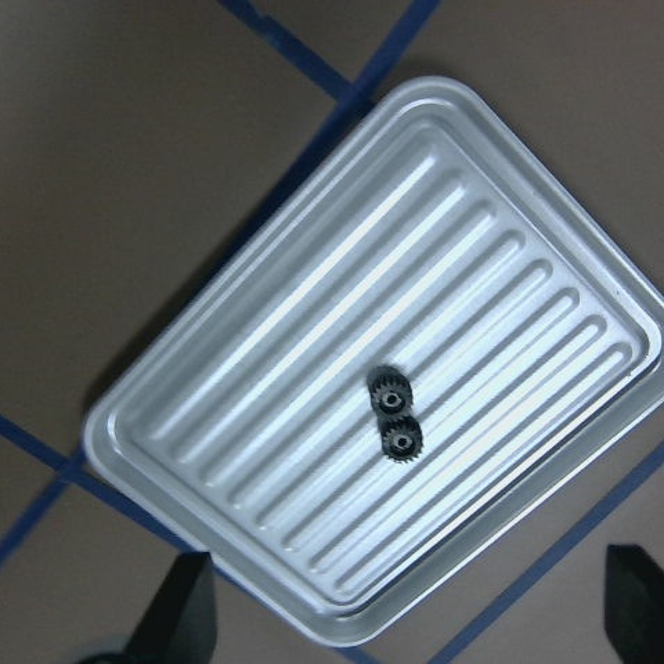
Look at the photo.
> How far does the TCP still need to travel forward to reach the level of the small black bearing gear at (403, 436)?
Around 0.165 meters.
